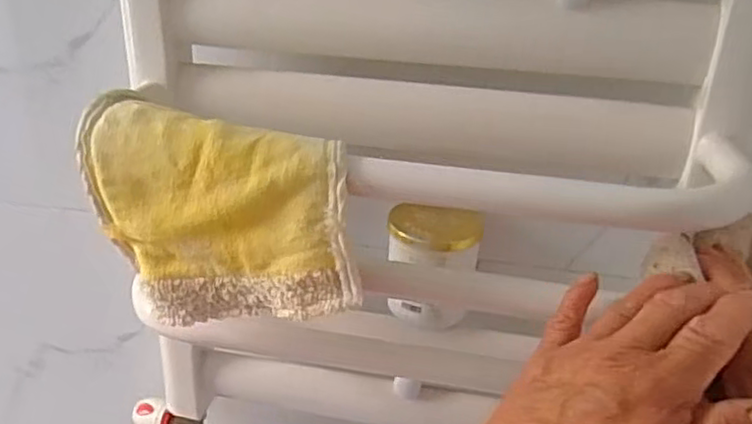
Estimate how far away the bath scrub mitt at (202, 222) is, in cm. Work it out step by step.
Edge pixels: (86, 189), (347, 191)
Actual size ≈ 14.8 cm
Size in the image = √((347 − 86)² + (191 − 189)²) = 261 px
Focal length ≈ 670 px
Distance = focal length × actual size ÷ size in the image = 670 × 14.8 ÷ 261 = 38.0 cm
